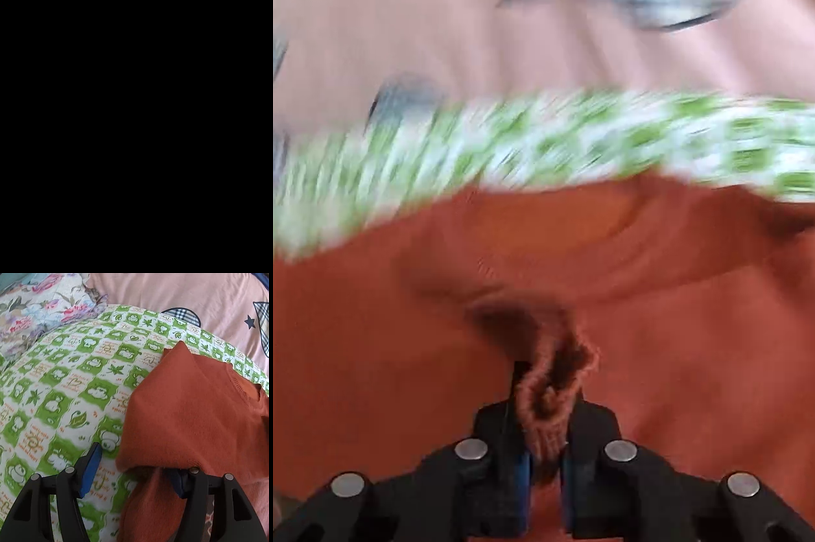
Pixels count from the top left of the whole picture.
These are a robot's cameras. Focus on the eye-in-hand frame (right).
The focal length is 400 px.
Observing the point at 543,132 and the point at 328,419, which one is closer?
the point at 328,419

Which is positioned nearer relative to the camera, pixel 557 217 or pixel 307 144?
pixel 557 217

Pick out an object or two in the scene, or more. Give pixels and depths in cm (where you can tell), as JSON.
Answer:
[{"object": "sweater", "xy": [552, 388]}, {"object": "printed cloth", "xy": [675, 135], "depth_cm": 29.2}]

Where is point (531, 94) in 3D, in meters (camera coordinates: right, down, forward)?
(-0.011, -0.167, 0.354)

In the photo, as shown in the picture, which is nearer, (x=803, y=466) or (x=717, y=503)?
(x=717, y=503)

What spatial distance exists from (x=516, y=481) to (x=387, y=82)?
437 mm

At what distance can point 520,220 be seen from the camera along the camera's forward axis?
29.9 cm

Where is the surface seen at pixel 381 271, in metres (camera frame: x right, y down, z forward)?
(-0.124, 0.000, 0.289)

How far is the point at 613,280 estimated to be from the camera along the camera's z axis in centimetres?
24.2

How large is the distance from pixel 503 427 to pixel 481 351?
142mm

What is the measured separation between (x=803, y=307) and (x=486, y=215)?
0.234 meters

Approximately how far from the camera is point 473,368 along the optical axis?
21.6 centimetres

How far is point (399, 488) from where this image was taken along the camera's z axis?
6.7 cm

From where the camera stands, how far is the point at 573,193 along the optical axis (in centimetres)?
30.8

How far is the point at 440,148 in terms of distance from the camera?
1.251 ft

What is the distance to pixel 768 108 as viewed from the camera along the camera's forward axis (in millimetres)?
267

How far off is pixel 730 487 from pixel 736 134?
285mm

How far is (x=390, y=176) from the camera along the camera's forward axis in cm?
39.7
